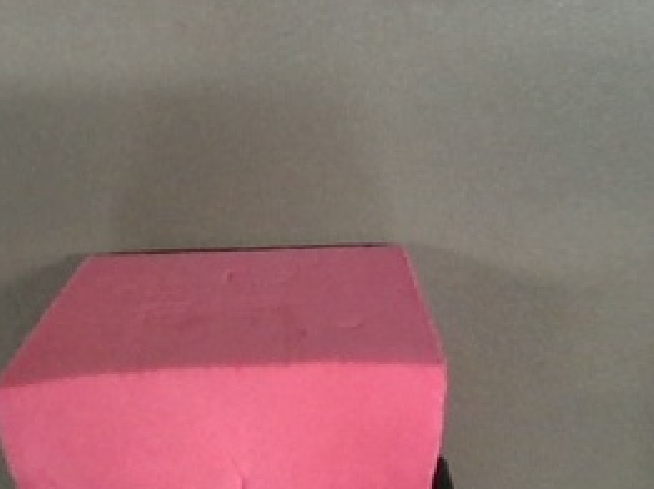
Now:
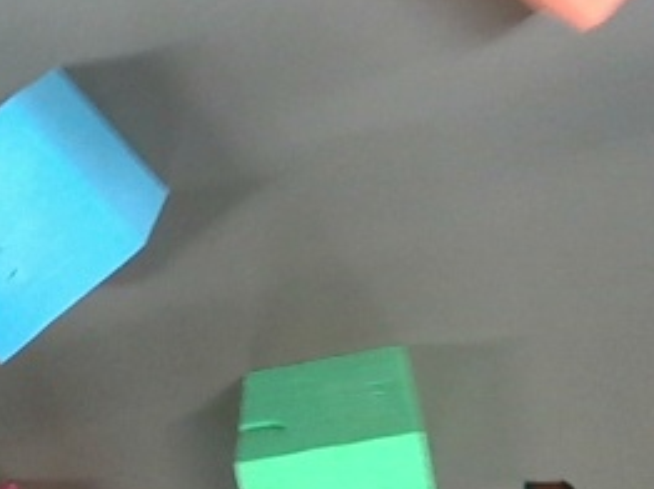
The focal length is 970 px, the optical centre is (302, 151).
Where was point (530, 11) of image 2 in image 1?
out of view
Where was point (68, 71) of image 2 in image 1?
out of view
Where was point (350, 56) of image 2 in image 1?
out of view
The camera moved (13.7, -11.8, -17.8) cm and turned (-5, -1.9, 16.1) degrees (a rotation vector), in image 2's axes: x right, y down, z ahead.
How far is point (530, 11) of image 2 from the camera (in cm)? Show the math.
In image 1: out of view, so can't triangulate
Depth ≈ 33.0 cm
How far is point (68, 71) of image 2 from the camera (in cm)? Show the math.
In image 1: out of view, so can't triangulate
Depth ≈ 33.4 cm
